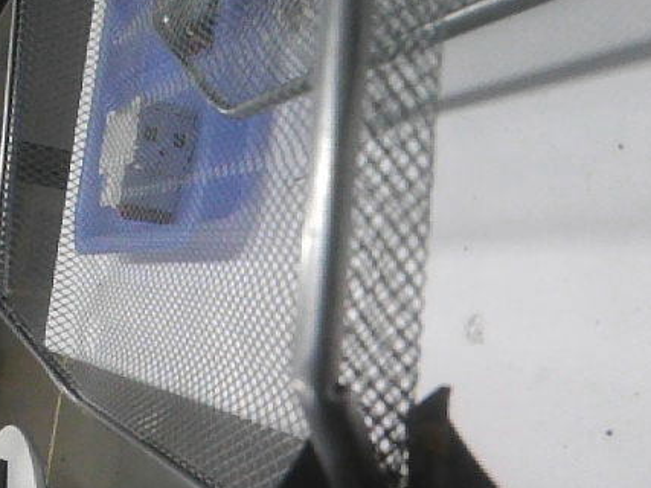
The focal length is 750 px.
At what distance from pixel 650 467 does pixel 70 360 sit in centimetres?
22.8

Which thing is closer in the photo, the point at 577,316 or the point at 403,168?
the point at 403,168

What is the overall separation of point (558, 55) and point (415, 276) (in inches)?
5.91

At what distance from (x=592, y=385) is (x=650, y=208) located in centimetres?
4.8

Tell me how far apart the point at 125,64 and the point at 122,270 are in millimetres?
88

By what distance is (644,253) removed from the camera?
18.7cm

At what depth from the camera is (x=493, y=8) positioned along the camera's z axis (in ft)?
0.616

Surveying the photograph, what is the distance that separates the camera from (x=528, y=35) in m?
0.238

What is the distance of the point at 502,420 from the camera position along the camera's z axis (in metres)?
0.217

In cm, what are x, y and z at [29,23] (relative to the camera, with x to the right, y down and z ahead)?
(-11.8, -8.8, 31.5)

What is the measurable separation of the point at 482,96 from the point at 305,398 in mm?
188

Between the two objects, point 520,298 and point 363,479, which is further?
point 520,298

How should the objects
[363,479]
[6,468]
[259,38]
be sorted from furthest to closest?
1. [6,468]
2. [259,38]
3. [363,479]

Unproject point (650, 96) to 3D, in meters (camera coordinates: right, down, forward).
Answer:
(0.085, -0.039, 0.195)

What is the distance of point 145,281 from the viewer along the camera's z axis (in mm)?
298

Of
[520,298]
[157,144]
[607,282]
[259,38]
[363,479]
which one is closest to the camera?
[363,479]

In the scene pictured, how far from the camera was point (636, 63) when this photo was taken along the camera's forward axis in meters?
0.201

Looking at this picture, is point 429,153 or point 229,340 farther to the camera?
point 229,340

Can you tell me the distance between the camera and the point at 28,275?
1.078 feet

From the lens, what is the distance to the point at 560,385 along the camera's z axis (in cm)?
20.2

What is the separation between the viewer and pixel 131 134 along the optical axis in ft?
1.064

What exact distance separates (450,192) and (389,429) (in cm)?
17.0

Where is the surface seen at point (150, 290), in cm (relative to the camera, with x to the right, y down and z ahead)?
(-6.7, 1.8, 29.3)
